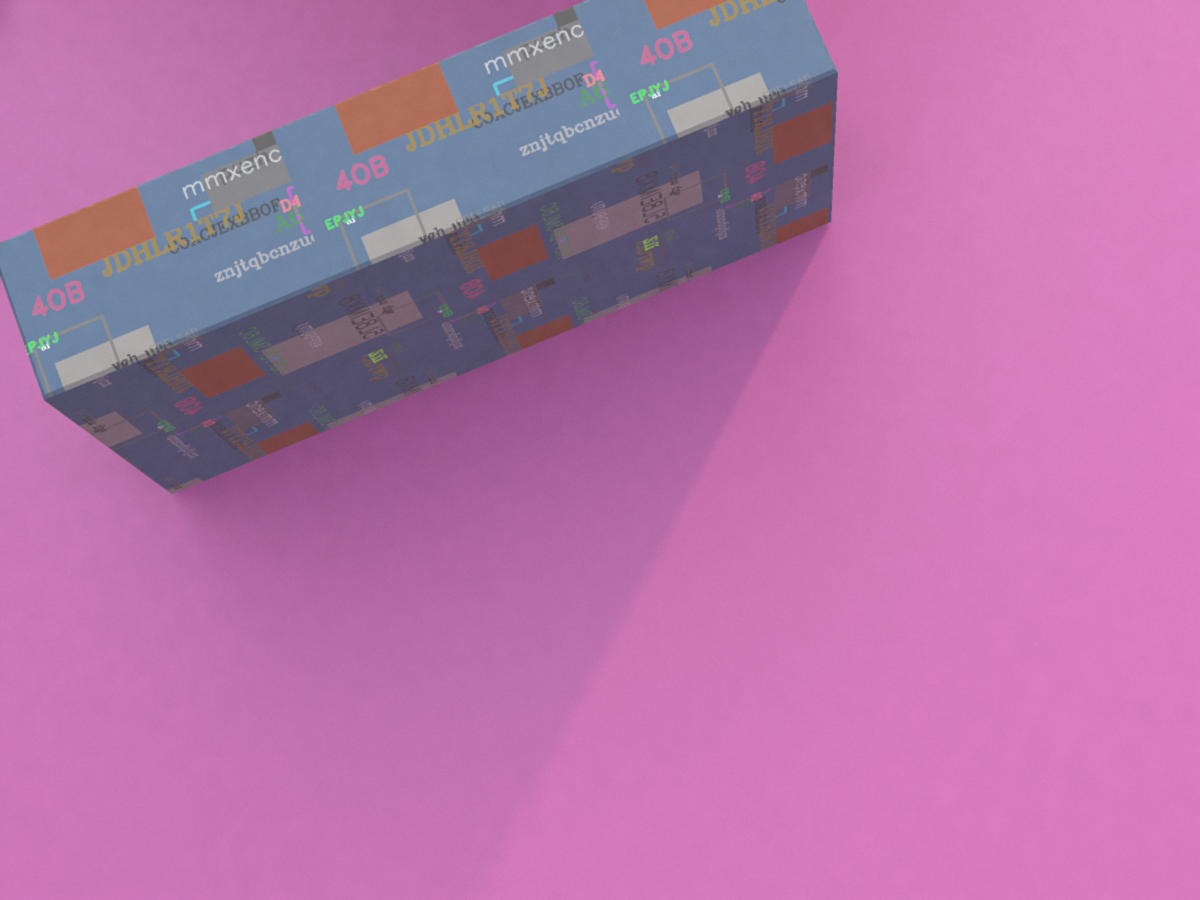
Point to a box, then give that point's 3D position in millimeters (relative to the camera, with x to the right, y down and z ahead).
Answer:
[426,228], at (-36, -46, 458)

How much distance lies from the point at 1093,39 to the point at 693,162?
0.140 m

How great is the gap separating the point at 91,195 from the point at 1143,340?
26.9 cm

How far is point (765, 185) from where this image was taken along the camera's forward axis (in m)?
0.507

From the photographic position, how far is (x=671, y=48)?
0.462m

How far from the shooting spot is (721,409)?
1.787 feet

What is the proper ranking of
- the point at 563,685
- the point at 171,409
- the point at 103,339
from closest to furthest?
the point at 103,339
the point at 171,409
the point at 563,685

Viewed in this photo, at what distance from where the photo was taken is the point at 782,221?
21.13 inches

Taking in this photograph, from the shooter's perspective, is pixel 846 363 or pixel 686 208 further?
pixel 846 363

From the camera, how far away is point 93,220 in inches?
18.29

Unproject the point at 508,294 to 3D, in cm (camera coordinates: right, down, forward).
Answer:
(-2.1, -3.6, 50.9)

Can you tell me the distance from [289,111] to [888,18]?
0.156m

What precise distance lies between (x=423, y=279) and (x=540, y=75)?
0.168ft

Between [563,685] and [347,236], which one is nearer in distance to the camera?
[347,236]

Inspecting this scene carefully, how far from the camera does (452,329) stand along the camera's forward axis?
1.695 ft

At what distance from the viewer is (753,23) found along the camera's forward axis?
462 mm

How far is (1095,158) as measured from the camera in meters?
0.551

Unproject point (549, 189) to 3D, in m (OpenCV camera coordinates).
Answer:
(-0.010, -0.054, 0.458)
